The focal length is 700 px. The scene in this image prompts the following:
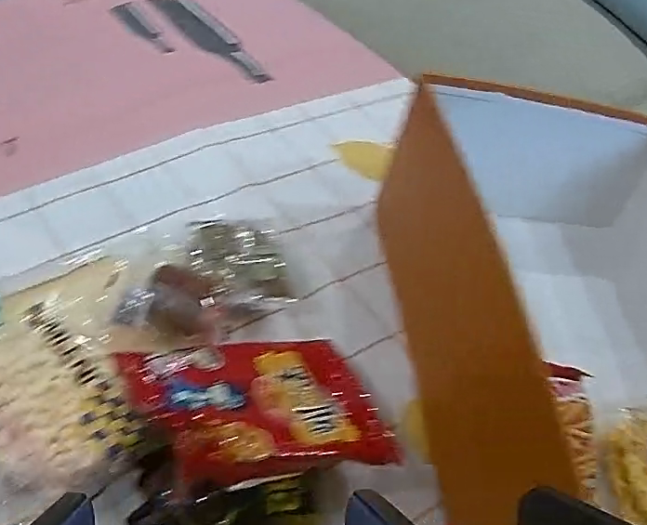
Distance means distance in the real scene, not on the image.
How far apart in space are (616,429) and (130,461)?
0.278 metres

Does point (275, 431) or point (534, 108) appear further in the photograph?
point (534, 108)

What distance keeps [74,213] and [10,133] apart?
0.103 metres

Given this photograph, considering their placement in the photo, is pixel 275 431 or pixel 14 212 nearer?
pixel 275 431

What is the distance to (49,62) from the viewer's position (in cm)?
53.4

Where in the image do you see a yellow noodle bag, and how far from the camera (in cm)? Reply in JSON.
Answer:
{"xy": [20, 390], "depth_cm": 28.1}

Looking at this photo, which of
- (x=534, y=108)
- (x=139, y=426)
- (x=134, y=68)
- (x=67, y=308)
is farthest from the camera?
(x=134, y=68)

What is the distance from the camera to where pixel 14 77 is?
0.512 metres

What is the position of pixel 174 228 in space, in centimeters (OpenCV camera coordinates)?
(-9.3, -2.2, 43.0)

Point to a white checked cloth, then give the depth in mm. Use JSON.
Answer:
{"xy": [48, 74], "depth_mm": 522}

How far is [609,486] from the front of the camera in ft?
1.193

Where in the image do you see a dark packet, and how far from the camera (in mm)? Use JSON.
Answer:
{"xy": [225, 511], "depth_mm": 294}

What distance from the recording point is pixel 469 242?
1.100 feet

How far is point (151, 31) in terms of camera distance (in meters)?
0.594

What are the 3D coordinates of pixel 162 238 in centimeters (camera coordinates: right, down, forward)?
(-9.9, -1.6, 42.3)

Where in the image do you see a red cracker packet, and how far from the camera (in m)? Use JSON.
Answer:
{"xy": [262, 409], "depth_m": 0.301}

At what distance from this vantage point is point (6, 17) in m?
0.576

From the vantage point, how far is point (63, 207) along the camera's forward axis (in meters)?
0.425

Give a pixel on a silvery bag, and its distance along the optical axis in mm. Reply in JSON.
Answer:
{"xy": [234, 251], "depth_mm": 396}

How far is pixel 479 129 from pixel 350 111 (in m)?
0.152

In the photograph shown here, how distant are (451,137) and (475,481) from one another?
0.571 ft

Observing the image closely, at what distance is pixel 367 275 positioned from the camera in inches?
17.28
